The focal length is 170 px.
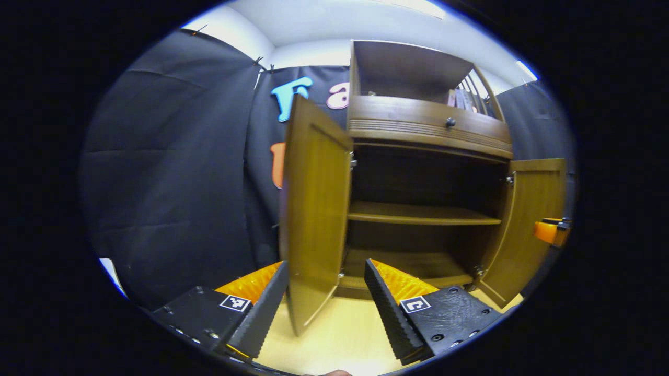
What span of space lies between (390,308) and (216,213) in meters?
0.782

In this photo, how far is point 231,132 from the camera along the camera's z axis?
0.647 metres

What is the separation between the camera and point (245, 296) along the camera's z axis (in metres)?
0.073

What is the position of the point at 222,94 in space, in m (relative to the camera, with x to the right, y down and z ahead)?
(-0.517, -0.508, 0.524)

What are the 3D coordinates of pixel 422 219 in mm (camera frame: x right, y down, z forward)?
(217, 80, 362)

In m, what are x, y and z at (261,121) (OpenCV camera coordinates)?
(-0.395, -0.424, 0.785)

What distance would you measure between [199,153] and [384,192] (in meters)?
0.803

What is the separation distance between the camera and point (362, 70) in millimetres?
609

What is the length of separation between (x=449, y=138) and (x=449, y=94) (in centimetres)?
44.1

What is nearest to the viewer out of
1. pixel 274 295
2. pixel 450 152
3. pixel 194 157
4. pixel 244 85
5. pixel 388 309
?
pixel 388 309

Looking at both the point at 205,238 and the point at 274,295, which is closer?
the point at 274,295

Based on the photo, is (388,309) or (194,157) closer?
(388,309)

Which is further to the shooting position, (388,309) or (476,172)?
(476,172)

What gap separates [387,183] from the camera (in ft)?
2.195

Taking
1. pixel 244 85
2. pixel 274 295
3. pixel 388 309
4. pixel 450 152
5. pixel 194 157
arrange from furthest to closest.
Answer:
pixel 244 85, pixel 194 157, pixel 450 152, pixel 274 295, pixel 388 309

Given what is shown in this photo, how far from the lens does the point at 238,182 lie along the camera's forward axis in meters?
0.735

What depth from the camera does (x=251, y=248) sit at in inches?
34.91

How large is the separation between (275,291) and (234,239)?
788 mm

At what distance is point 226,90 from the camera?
53.3 centimetres

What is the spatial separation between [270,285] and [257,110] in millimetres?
971

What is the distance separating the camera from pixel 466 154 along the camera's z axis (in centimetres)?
33.5

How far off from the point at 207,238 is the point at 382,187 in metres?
0.817

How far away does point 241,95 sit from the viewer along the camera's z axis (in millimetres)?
631
